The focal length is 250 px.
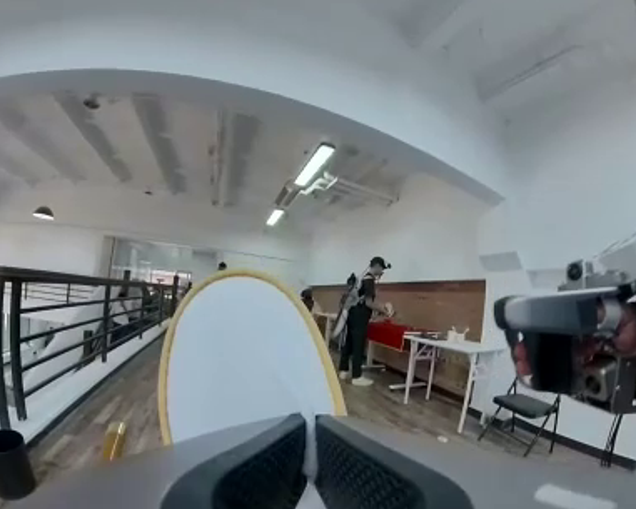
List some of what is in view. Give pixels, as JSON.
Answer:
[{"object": "slipper", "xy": [246, 362]}]

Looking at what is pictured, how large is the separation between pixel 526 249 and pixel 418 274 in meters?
1.534

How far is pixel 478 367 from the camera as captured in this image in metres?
1.882

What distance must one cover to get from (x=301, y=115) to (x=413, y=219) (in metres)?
2.581

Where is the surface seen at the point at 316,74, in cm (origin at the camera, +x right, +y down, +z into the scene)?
(-0.2, -112.4, 143.5)

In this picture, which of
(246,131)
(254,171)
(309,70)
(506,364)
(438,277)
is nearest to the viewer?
(309,70)

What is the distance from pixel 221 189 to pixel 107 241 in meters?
3.279

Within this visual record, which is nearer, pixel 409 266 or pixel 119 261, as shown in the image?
pixel 409 266

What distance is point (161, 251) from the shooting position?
5.755m

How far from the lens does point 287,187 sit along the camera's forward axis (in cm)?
411.3

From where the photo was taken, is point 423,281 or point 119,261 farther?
point 119,261

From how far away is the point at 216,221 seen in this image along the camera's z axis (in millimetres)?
6009

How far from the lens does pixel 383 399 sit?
2.417 meters

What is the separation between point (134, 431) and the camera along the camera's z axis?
1.158 meters

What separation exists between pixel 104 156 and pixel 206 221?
2.899 m

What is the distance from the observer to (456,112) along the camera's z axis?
75.12 inches

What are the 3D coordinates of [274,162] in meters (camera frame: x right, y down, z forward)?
(-0.751, -1.637, 4.380)

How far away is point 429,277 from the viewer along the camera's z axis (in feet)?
10.223
